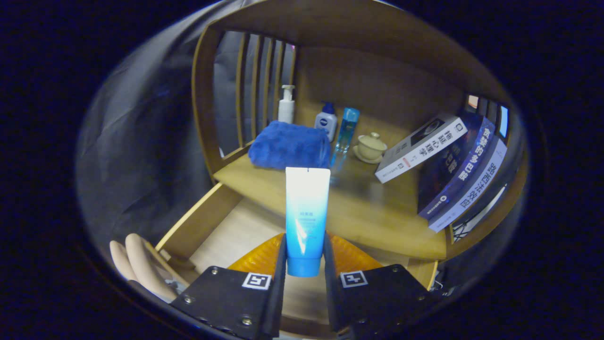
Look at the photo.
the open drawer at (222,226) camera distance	12.4 inches
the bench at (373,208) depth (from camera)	10.4 inches
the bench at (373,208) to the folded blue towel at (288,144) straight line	8.4 inches
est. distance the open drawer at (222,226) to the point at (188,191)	19.0 inches
